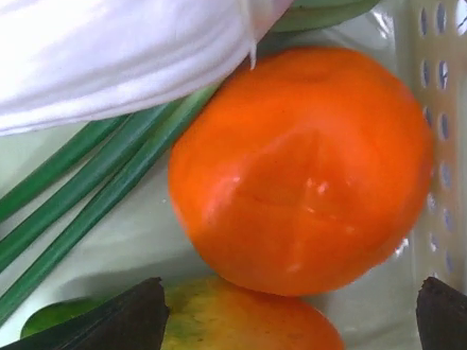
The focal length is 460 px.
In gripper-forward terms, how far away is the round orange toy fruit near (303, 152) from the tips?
0.6 inches
